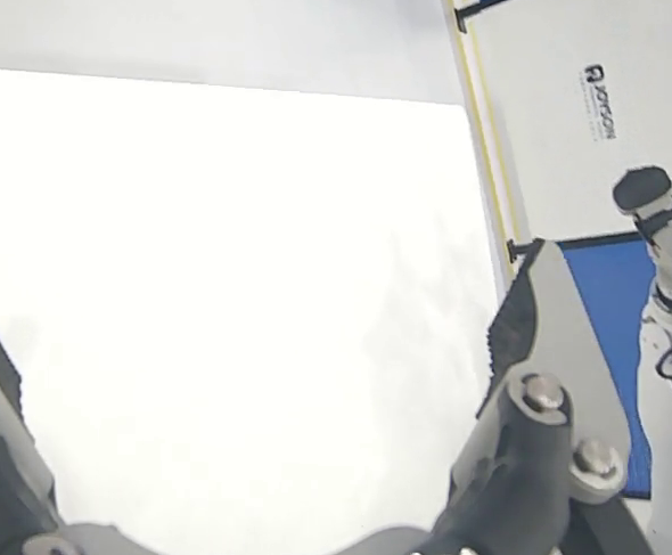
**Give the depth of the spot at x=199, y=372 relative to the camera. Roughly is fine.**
Maybe 36 centimetres.

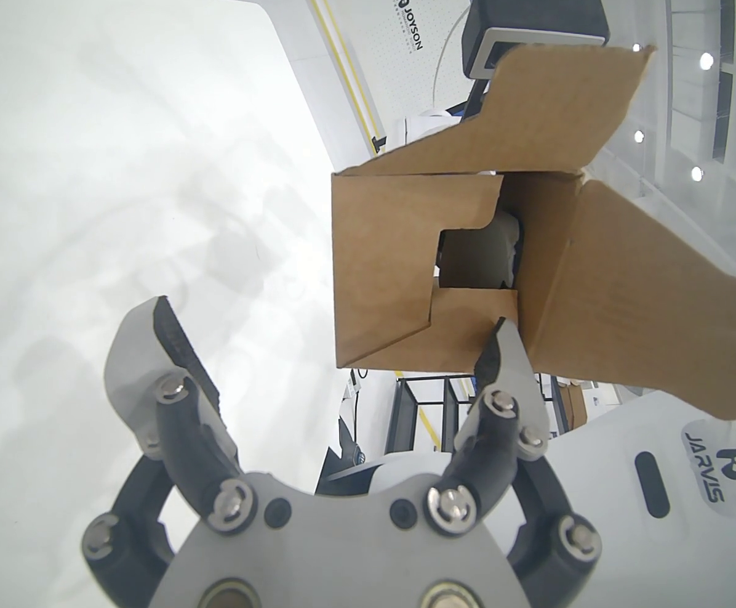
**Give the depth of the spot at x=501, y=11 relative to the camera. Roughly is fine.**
Maybe 14 centimetres.

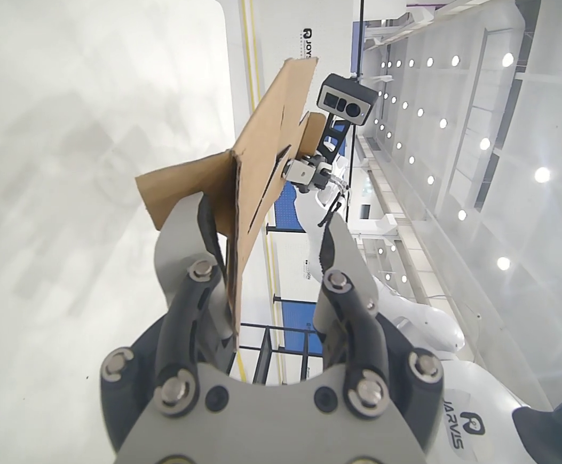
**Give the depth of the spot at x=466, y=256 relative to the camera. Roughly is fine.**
Maybe 466 centimetres.

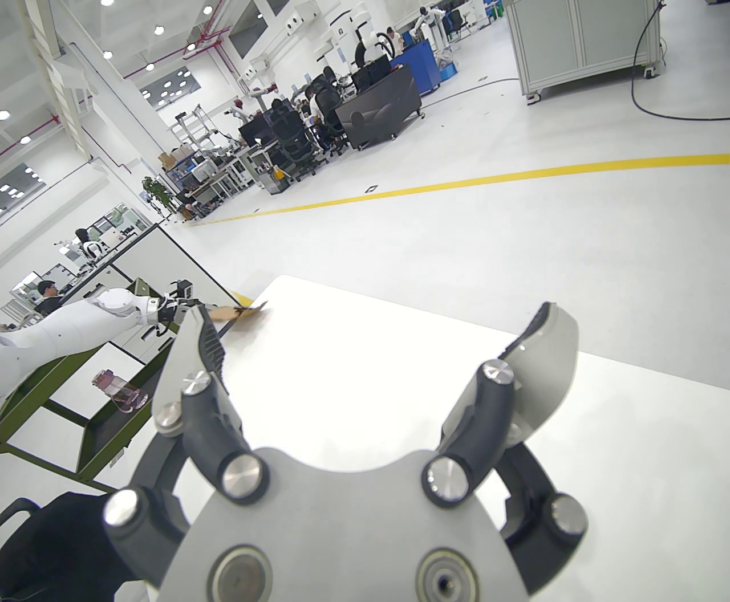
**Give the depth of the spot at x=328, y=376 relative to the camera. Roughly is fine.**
Maybe 46 centimetres.

